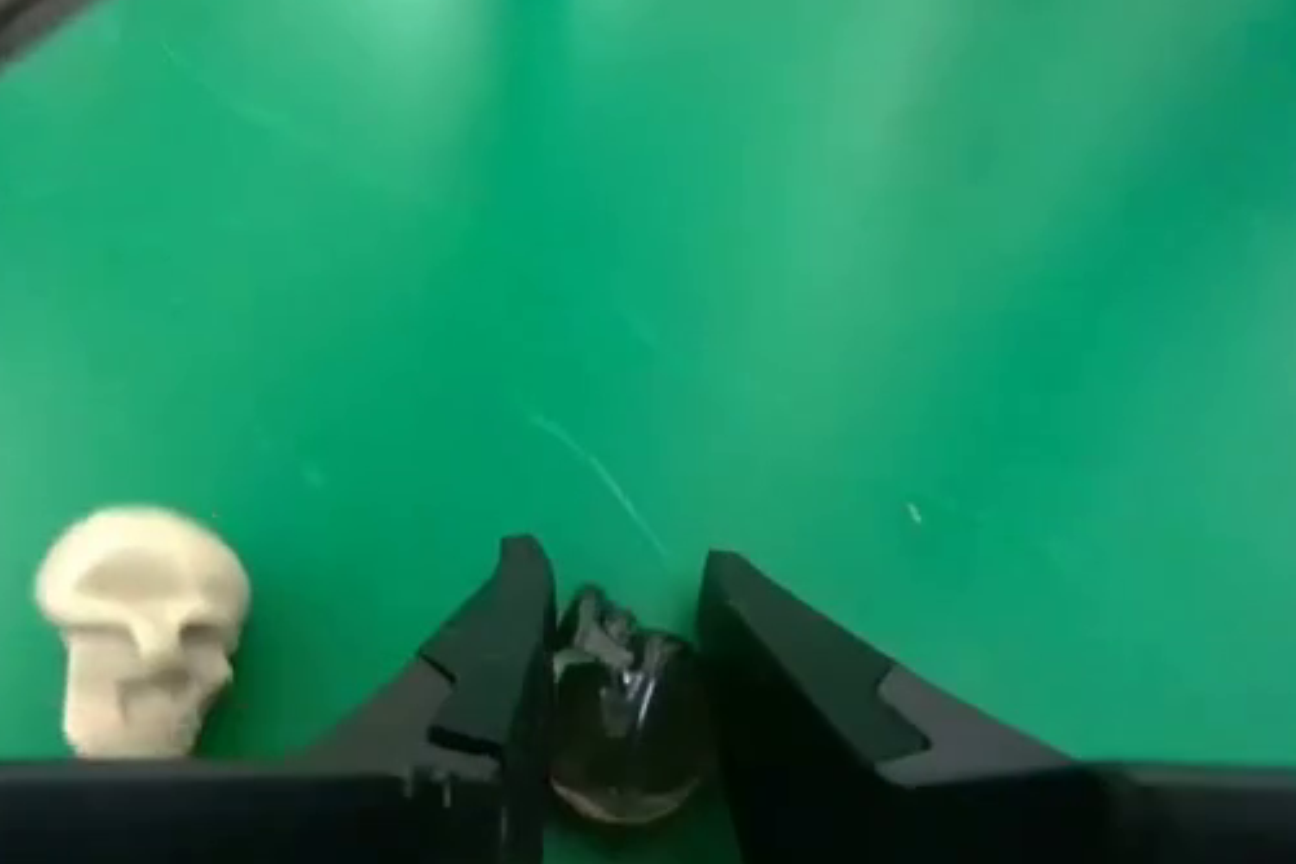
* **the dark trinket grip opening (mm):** 16
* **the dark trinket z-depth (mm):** 87
